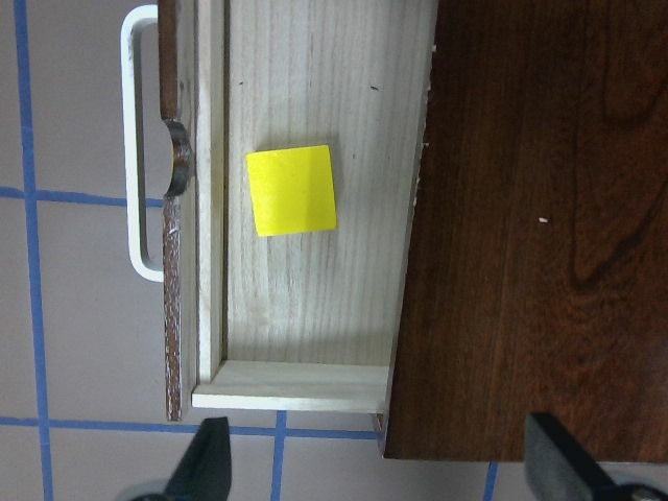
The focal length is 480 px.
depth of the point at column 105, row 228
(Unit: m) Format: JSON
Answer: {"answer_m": 0.455}
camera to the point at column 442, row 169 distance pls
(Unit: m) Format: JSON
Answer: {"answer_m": 0.249}
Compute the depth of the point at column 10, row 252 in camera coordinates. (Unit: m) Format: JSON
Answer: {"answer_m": 0.454}
